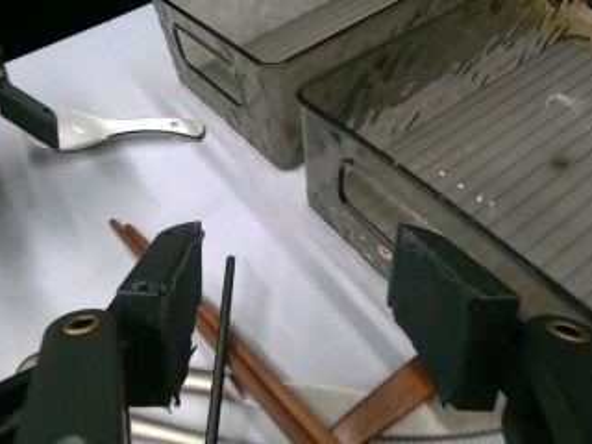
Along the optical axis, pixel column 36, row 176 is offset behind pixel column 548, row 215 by 5.1cm.
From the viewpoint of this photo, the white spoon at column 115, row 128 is 28.3cm away.
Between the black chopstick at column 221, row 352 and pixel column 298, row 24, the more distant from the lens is pixel column 298, row 24.
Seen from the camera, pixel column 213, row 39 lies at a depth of 22.8cm.
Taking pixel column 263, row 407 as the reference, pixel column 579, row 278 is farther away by 4.0cm.
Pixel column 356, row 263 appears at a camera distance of 21.5cm.
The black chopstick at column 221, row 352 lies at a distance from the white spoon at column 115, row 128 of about 19.4cm.
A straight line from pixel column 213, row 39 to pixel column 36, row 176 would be 16.8cm long.
